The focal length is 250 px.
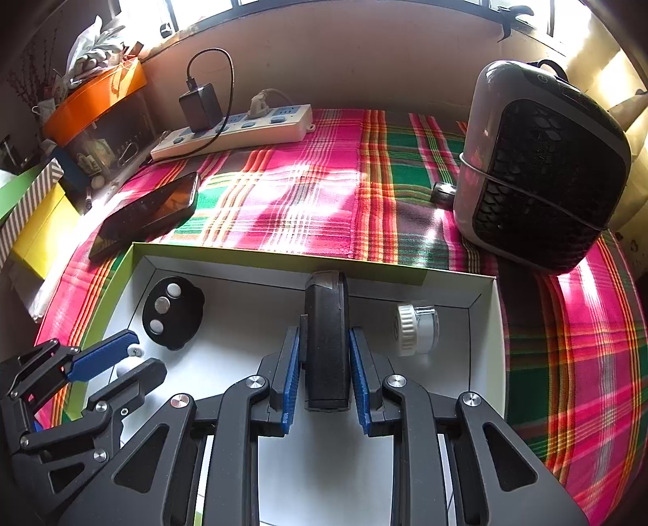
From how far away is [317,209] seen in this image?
19.3cm

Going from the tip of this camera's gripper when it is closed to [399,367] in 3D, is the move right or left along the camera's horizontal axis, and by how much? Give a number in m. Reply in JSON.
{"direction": "right", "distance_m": 0.039}

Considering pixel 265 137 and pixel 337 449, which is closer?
pixel 337 449

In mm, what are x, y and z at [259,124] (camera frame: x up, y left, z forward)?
(181, 77, 262)

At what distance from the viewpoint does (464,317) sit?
0.418 ft

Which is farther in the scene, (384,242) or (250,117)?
(250,117)

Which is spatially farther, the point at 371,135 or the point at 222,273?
the point at 371,135

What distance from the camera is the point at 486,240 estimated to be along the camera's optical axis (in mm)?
138

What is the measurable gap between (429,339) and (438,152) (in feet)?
0.742

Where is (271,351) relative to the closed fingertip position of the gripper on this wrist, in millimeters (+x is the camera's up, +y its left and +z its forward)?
(-8, 29, 3)

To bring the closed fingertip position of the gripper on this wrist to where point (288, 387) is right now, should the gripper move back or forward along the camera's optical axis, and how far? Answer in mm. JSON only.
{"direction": "back", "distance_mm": 51}

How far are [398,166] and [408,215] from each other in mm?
73

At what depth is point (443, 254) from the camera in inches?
6.14

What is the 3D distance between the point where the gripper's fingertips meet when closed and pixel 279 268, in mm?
46

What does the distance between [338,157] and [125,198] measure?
12.08 inches

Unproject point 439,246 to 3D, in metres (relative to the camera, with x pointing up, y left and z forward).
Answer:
(0.017, -0.081, 0.160)

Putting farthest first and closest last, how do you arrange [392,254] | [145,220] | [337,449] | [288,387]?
[145,220] → [392,254] → [337,449] → [288,387]

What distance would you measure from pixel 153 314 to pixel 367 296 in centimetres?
13.3

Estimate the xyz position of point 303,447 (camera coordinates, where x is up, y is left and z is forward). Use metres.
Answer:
(-0.088, 0.009, 0.102)

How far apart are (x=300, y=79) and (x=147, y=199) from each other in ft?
1.012

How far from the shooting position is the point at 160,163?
0.309 m

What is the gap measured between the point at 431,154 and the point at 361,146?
0.078m

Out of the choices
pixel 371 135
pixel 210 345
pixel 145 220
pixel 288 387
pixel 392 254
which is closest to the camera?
pixel 288 387

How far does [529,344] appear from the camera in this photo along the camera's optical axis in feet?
0.372

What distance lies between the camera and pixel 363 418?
71mm

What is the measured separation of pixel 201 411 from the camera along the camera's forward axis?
66 mm

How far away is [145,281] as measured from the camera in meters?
0.166
